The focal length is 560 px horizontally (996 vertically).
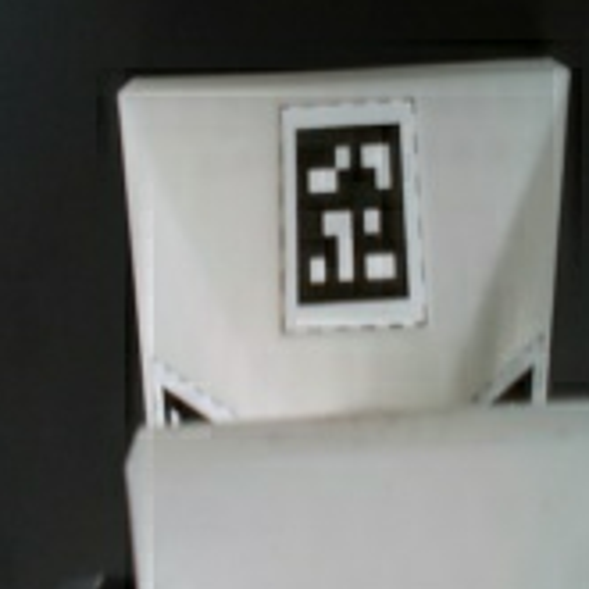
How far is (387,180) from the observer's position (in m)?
0.104

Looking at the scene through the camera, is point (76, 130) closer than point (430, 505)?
No

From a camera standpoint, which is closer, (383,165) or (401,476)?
(401,476)

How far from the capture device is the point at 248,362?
103 mm

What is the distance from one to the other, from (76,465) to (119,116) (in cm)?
5.1

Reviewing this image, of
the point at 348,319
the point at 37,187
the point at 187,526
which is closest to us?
the point at 187,526

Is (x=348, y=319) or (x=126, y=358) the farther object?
(x=126, y=358)

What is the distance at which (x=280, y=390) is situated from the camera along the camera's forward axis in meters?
0.102

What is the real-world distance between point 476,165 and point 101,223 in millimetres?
78

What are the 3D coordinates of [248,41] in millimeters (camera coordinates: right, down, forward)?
(-9, -29, 116)

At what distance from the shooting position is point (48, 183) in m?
0.123

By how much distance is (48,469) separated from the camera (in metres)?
0.135

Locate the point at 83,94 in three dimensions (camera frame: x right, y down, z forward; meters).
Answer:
(-0.043, -0.023, 0.119)

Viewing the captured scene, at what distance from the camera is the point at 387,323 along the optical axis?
0.101 m

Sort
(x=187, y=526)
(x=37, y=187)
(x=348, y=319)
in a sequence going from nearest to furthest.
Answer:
(x=187, y=526)
(x=348, y=319)
(x=37, y=187)

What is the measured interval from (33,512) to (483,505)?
0.365 ft

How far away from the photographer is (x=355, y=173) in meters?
0.104

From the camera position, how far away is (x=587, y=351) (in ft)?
0.418

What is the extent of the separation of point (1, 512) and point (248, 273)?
7.5cm

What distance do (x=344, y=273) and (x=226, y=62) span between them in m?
0.037

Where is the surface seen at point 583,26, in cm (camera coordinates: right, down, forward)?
(6.0, -3.1, 11.4)

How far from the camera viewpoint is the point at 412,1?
0.114 metres
